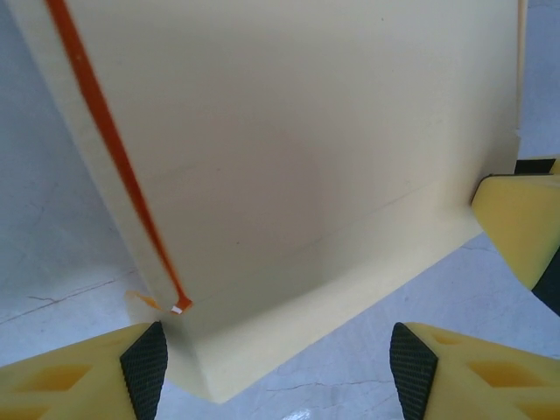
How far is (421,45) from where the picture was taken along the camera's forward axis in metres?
0.107

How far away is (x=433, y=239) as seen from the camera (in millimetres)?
132

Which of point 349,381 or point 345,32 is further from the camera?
point 349,381

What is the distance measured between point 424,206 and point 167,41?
0.099m

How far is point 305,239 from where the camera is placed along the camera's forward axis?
0.101 meters

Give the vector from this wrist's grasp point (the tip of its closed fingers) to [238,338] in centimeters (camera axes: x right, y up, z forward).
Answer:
(-1.1, -0.2, 0.6)

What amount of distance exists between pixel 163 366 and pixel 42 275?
2.02 inches

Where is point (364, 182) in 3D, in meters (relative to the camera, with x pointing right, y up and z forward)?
(0.028, 0.009, 0.108)

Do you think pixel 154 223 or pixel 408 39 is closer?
pixel 154 223

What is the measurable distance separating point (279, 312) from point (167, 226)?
4.4 cm

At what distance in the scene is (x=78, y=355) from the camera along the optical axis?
0.232ft

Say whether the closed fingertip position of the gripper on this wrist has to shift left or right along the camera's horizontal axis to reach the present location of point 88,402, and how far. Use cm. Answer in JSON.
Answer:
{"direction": "left", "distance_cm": 3.2}

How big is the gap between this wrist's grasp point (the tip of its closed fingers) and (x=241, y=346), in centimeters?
1.4

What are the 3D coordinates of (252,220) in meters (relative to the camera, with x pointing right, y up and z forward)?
(-0.006, -0.003, 0.091)

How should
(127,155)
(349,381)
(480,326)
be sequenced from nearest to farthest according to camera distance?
(127,155) → (349,381) → (480,326)

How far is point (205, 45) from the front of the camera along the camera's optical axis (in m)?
0.077

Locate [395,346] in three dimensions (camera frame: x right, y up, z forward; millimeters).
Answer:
(32, -35, 89)

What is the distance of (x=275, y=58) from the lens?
8.5cm

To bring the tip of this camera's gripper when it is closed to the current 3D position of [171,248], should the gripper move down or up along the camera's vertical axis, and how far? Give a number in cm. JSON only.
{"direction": "up", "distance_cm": 2.6}

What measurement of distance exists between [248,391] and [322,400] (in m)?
0.044

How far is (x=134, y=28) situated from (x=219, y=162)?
0.033 meters

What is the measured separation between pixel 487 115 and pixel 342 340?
0.389 ft

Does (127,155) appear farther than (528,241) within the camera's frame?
No

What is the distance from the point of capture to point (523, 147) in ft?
0.708

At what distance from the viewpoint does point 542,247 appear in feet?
0.344

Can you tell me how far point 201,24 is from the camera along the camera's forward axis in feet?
0.248

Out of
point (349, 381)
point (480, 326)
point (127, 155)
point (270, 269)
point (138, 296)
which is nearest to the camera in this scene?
point (127, 155)
